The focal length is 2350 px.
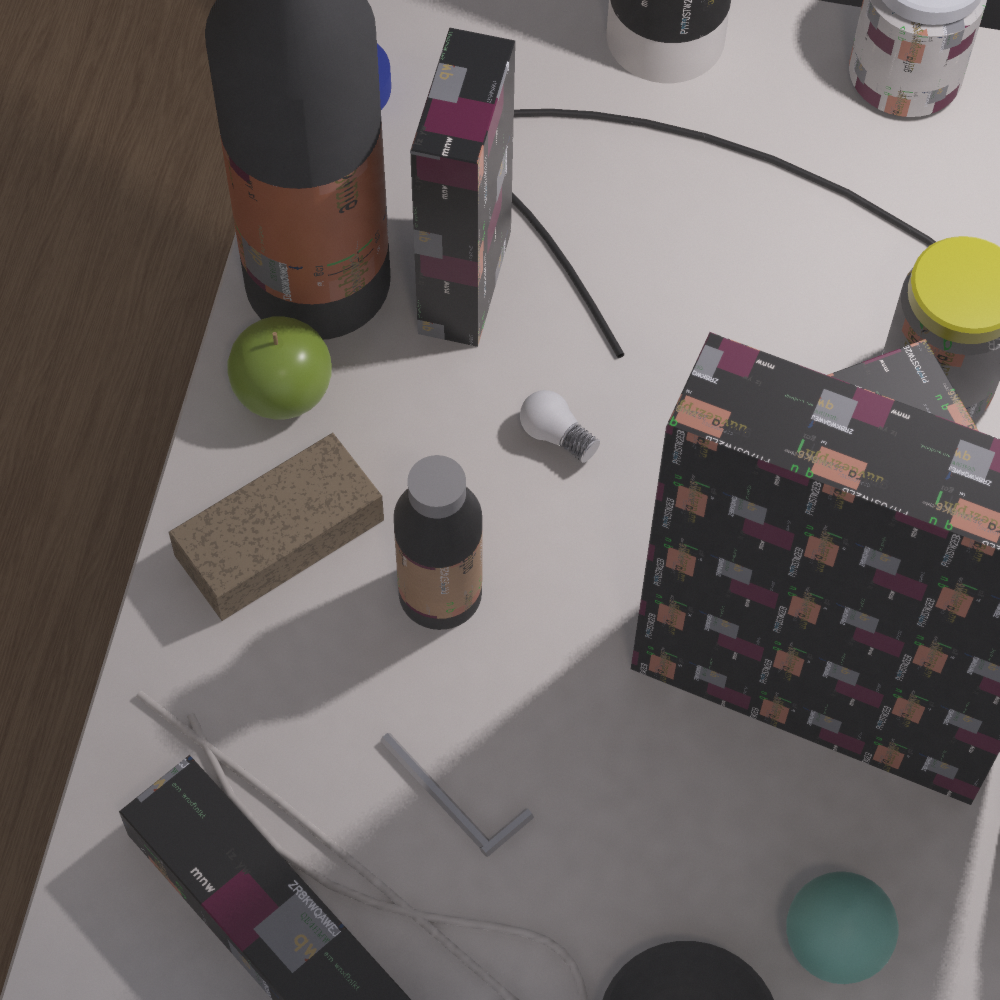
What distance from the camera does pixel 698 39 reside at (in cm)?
145.0

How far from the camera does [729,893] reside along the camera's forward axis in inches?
48.74

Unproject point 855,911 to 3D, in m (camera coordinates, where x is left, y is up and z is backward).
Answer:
(-0.178, -0.206, -1.175)

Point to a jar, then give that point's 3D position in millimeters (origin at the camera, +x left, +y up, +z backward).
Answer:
(955, 315), at (-248, 100, -1278)

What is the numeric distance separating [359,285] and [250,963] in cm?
40.0

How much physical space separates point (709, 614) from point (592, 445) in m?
0.18

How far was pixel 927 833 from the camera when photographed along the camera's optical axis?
4.115 ft

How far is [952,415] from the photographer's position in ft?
3.92

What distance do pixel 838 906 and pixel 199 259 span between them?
1297 mm

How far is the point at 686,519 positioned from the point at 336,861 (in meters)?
0.28

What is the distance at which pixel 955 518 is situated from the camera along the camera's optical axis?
103.2 centimetres

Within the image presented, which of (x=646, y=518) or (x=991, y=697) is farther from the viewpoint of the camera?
(x=646, y=518)

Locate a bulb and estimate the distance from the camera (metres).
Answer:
(556,424), 1.341 metres

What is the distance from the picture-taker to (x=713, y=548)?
1134 millimetres

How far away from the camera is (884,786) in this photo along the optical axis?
1.27m

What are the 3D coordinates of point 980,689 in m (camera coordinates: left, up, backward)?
(-0.234, -0.092, -1.143)

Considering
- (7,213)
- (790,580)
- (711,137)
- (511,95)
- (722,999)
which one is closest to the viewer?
(790,580)

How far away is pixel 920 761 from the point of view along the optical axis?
1.24 m

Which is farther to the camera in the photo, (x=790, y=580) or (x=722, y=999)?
(x=722, y=999)
